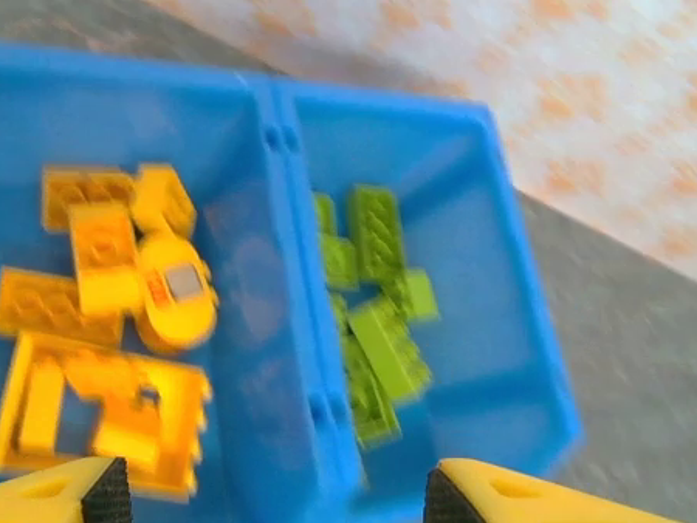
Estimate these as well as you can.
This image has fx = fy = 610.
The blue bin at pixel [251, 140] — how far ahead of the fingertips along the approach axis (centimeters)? That'd be 23.7 cm.
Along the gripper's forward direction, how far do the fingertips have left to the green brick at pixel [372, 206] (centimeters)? 33.5 cm forward.
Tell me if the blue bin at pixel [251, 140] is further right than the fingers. nope
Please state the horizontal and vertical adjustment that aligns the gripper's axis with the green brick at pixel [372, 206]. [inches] The gripper should go 2.6 in to the right and 3.2 in down.
